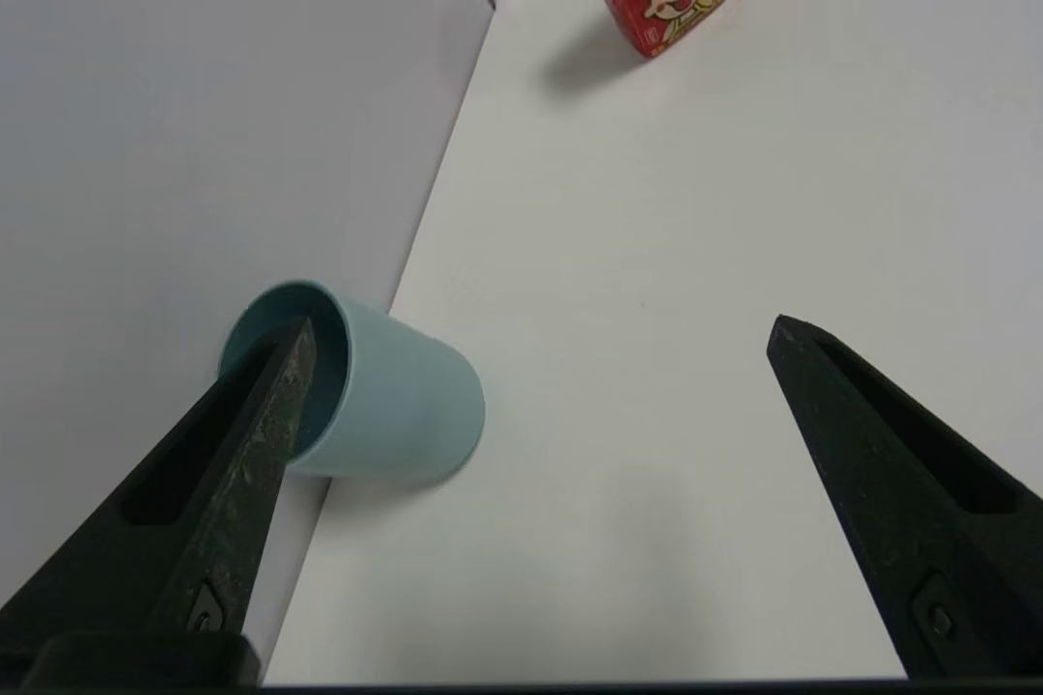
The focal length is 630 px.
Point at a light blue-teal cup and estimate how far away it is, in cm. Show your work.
Pixel: (404, 405)
Edges: (317, 476), (385, 312)
Span in the image = √((385 - 317)² + (476 - 312)²) = 178 px
True span ≈ 6.8 cm
Distance = focal length · true span / span in the image = 630 · 6.8 / 178 = 24.1 cm
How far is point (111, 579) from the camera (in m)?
0.066
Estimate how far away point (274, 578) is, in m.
0.333
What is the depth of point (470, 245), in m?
0.346
